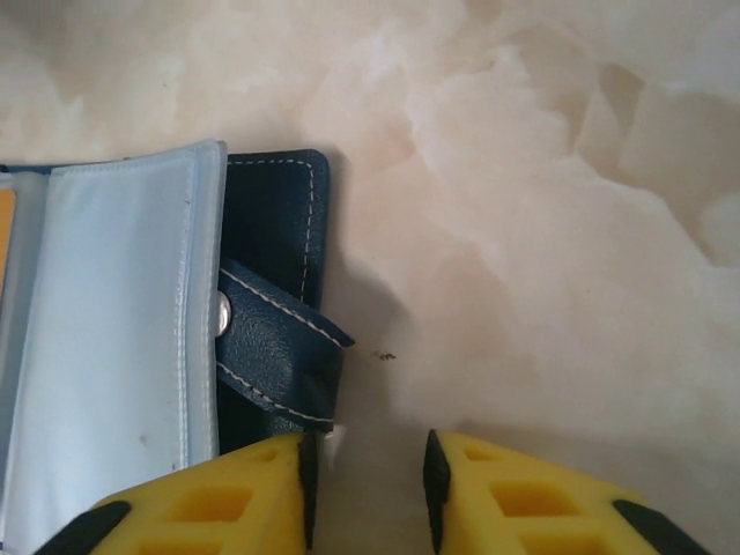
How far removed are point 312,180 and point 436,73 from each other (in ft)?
0.13

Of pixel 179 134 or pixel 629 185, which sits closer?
pixel 629 185

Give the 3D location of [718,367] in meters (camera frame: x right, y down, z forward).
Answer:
(0.065, 0.016, 0.083)

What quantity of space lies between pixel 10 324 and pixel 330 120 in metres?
0.10

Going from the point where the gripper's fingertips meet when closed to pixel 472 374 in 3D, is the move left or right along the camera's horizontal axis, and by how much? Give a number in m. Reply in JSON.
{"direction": "right", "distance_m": 0.021}

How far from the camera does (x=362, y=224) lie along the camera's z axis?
106 mm

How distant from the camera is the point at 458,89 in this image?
0.10 meters

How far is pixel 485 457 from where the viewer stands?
7.9cm

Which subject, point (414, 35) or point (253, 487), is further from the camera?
point (414, 35)

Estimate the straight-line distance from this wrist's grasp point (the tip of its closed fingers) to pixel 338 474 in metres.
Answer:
0.01

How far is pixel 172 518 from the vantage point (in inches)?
2.52

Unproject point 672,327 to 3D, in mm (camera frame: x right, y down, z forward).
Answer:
(58, 9, 86)

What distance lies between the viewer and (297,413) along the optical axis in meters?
0.08

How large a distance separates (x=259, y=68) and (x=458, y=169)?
0.198 feet

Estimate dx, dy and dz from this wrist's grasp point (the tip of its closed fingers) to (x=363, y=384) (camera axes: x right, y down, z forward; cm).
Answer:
(-0.2, -1.3, 0.7)

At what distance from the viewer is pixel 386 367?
100 mm

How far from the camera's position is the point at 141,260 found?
9.5 cm

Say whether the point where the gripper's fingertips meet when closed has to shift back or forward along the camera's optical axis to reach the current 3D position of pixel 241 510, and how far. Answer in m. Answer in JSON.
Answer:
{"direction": "back", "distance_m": 0.026}

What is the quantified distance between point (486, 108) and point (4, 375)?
0.443 ft

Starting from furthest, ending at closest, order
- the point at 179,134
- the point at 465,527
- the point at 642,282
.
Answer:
1. the point at 179,134
2. the point at 642,282
3. the point at 465,527

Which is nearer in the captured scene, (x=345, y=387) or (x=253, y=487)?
(x=253, y=487)

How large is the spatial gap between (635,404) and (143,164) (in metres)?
0.11

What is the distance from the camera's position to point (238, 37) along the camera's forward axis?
12.2 cm

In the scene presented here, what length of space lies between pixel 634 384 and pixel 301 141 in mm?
91

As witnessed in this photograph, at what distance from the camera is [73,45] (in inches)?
5.43

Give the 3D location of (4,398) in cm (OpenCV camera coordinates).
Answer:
(-9.3, 2.9, 11.4)

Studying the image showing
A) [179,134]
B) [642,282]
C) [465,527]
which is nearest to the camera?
[465,527]
